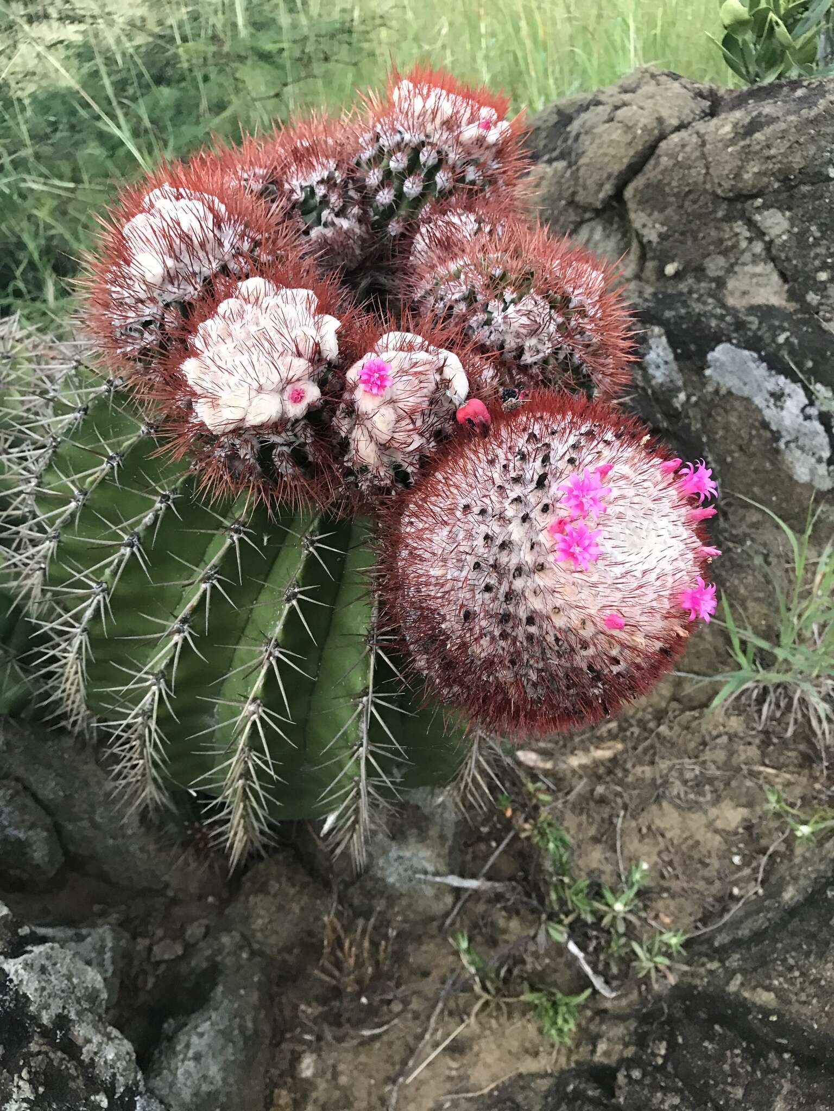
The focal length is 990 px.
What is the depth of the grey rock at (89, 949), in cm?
42.9
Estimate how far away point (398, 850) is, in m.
0.483
